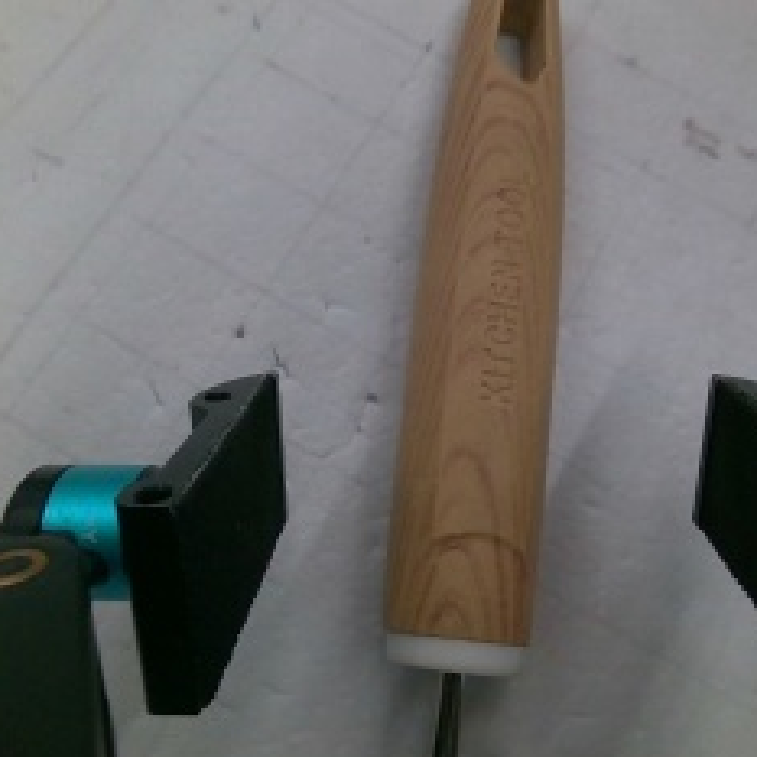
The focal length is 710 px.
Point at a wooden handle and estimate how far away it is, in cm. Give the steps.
Location: (479, 368)
Edges: (418, 312), (554, 325)
Apparent span = sqrt((554 - 418)^2 + (325 - 312)^2) = 137 px
Physical span: about 2.1 cm
Distance = focal length * physical span / apparent span = 710 * 2.1 / 137 = 10.9 cm
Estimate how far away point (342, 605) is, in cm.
11.2
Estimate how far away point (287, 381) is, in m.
0.120
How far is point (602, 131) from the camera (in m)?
0.136
